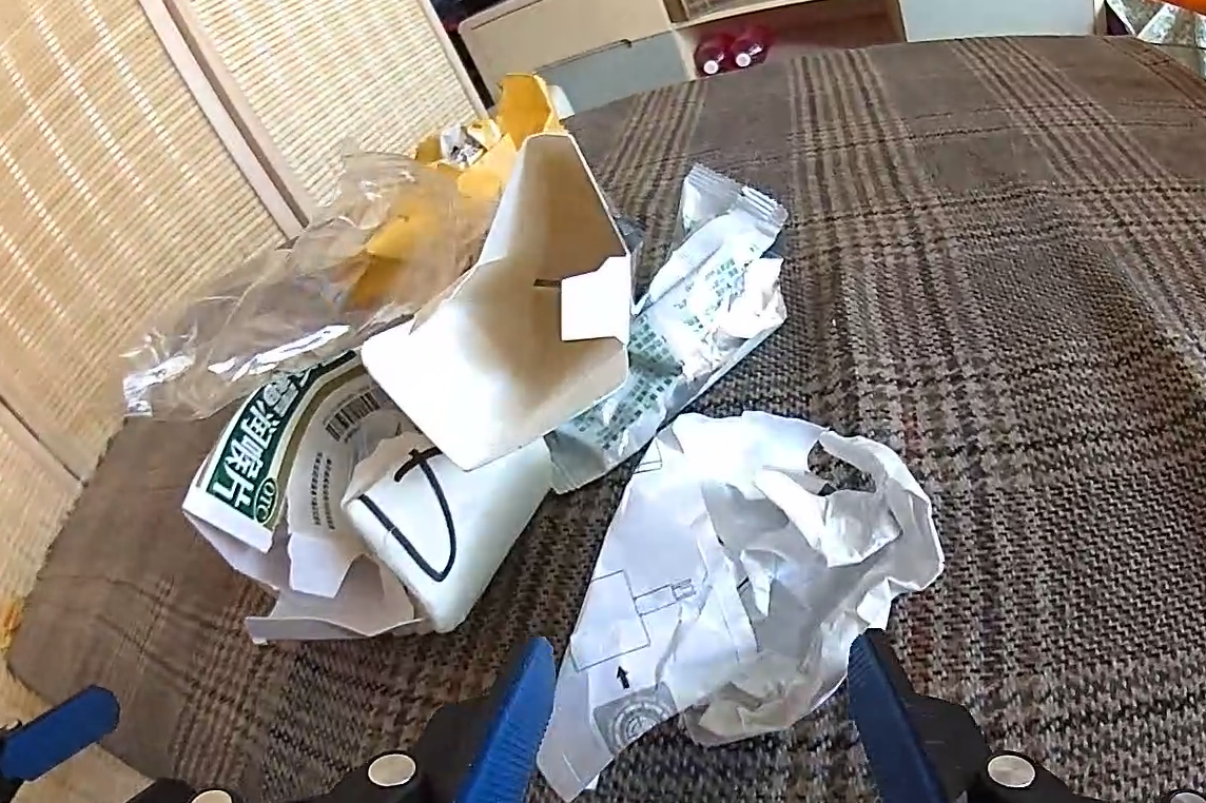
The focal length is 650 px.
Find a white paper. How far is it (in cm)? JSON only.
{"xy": [735, 581], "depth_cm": 13.1}
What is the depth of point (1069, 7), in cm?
93.7
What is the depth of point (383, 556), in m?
0.143
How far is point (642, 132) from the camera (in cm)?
39.1
